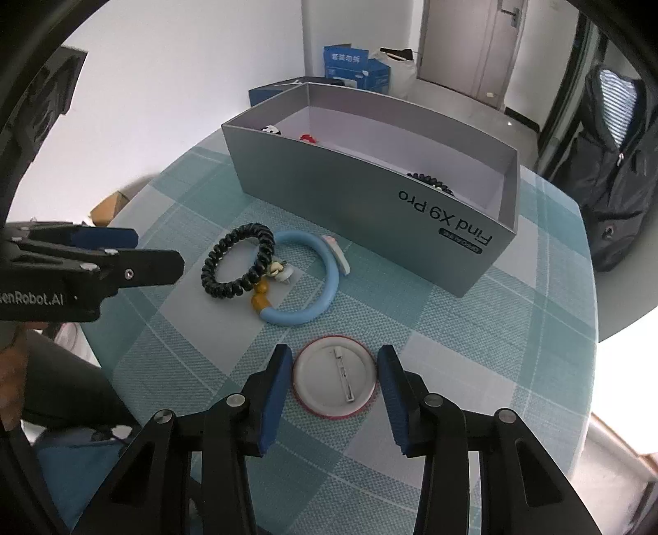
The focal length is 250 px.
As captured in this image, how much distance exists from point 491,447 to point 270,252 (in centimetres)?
13.6

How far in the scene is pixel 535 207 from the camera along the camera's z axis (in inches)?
7.18

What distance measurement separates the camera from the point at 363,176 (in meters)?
0.111

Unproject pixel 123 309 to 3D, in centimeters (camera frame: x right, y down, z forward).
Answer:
(-15.2, 1.7, 13.5)

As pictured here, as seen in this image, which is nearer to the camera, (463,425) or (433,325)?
(463,425)

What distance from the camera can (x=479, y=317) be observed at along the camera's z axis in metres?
0.133

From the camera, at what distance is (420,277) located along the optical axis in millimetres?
147

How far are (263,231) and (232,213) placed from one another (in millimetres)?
51

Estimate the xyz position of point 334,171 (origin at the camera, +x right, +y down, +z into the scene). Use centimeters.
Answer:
(-0.1, -5.7, 11.8)

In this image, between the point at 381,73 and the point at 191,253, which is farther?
the point at 381,73

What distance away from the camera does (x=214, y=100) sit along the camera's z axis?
2.309ft

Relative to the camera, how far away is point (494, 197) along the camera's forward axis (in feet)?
0.519

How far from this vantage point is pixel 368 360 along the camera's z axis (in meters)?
0.121

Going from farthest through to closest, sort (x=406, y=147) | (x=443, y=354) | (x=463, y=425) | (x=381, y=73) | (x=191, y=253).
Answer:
1. (x=381, y=73)
2. (x=406, y=147)
3. (x=191, y=253)
4. (x=443, y=354)
5. (x=463, y=425)

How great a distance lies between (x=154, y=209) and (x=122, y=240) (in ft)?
0.183

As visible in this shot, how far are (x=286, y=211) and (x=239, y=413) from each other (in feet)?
0.457

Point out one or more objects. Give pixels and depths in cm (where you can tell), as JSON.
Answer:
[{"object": "black spiral bracelet", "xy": [207, 273]}, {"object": "checked tablecloth", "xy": [472, 329], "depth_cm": 13.0}, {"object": "grey open box", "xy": [350, 185], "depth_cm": 12.1}, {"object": "light blue bangle", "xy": [329, 288]}, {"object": "round pin badge", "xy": [335, 377], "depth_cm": 11.7}]

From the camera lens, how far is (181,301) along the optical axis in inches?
5.49
